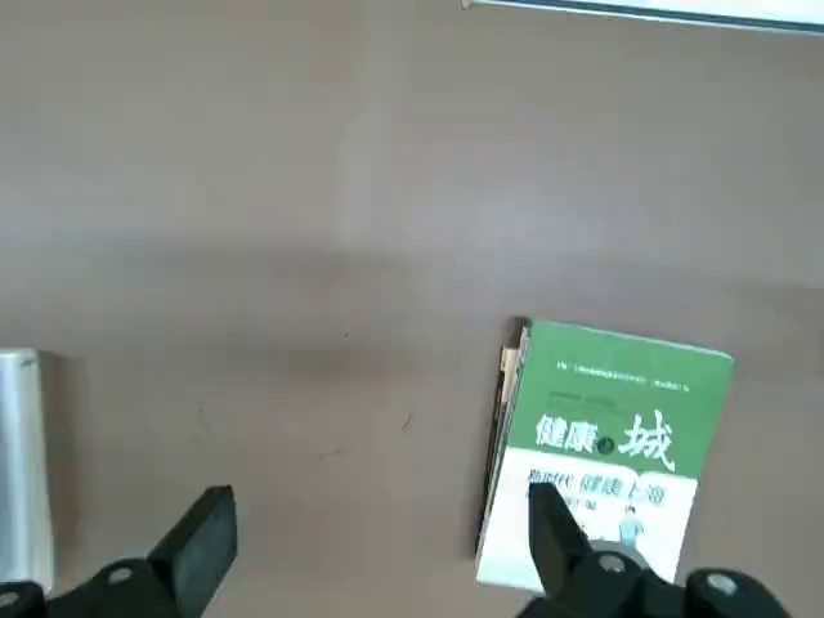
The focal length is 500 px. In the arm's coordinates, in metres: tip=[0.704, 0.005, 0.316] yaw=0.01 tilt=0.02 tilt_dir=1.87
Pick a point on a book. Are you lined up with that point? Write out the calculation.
Book: pixel (605, 415)
Spot straight below the gripper: (407, 339)
Error right in the picture: about 0.168 m
Error up in the picture: about -0.061 m
Picture right, in the arm's axes = (cos(yaw), sin(yaw)) = (cos(0.01), sin(0.01)) = (1.000, 0.010)
Picture up, in the arm's axes = (-sin(yaw), cos(yaw)) = (-0.010, 1.000)
Move = error right * picture right + error up * picture up = 0.168 * (1.000, 0.010) + (-0.061) * (-0.010, 1.000) = (0.169, -0.059) m
New position = tip + move = (0.704, 0.005) + (0.169, -0.059) = (0.873, -0.054) m
Length of the move = sqrt(0.169^2 + (-0.059)^2) = 0.179 m
Lined up (within 0.02 m)? 0.179 >= 0.02, so no
